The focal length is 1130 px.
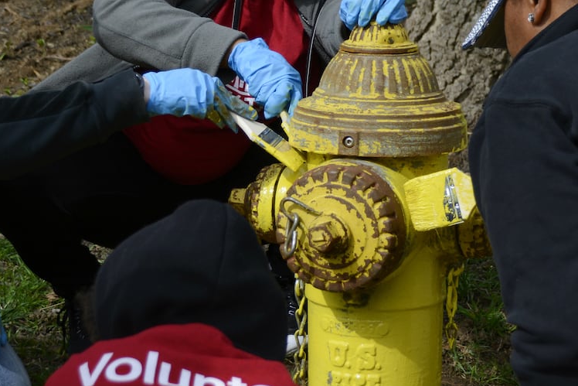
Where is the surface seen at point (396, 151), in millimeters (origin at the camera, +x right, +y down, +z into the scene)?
(216, -84, 2263)

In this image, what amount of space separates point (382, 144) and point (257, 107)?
737 millimetres

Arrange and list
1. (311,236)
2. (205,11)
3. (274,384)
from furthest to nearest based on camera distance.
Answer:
1. (205,11)
2. (311,236)
3. (274,384)

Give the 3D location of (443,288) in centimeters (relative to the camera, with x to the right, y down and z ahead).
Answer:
(34, 21, 245)

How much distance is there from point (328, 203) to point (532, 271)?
0.63 meters

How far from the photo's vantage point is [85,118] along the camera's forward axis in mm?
2343

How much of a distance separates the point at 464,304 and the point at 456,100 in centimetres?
82

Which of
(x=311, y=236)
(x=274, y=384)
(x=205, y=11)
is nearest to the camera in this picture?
(x=274, y=384)

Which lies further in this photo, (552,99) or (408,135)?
(408,135)

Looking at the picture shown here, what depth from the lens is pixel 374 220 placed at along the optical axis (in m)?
2.18

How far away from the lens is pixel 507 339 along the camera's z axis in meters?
3.38

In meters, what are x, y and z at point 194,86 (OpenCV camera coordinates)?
(-0.20, -0.23, 2.44)

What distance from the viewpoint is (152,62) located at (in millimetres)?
2881

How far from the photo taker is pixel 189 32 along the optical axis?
282cm

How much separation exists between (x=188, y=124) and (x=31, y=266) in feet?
2.07

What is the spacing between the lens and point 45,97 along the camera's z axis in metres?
2.36

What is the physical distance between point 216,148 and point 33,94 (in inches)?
31.8

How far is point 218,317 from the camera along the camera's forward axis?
162 cm

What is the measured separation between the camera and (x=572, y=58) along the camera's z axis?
1.72 m

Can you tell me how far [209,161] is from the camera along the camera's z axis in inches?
125

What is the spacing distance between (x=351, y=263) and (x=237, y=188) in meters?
1.08

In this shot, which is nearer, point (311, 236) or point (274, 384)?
point (274, 384)
